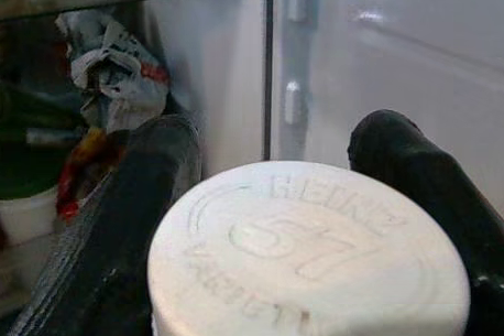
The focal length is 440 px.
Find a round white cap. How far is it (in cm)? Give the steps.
Pixel: (292, 267)
Endpoints: (149, 268), (463, 268)
Span in the image = 463 - 149 = 314 px
Actual span: about 4.0 cm
Depth = focal length * actual span / span in the image = 440 * 4.0 / 314 = 5.6 cm
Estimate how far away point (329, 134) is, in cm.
32.6
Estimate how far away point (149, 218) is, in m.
0.061
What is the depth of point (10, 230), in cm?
51.2
